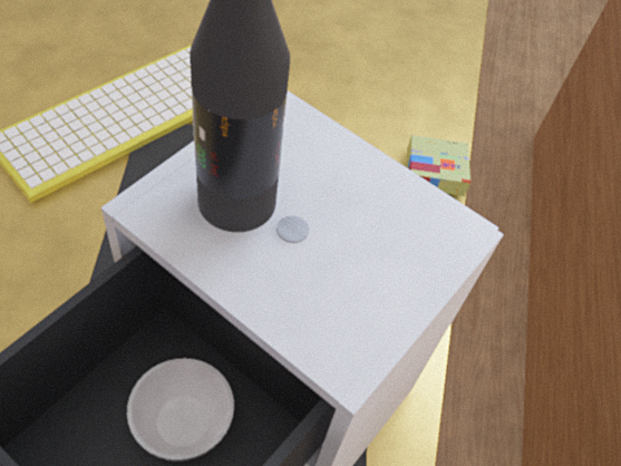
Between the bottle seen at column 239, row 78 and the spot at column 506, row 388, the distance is 140 centimetres.
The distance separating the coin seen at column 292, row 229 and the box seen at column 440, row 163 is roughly 49 centimetres.
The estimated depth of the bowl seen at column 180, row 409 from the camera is 54 centimetres.
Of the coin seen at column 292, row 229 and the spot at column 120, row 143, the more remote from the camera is the spot at column 120, row 143.
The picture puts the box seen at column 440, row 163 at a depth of 93 centimetres.
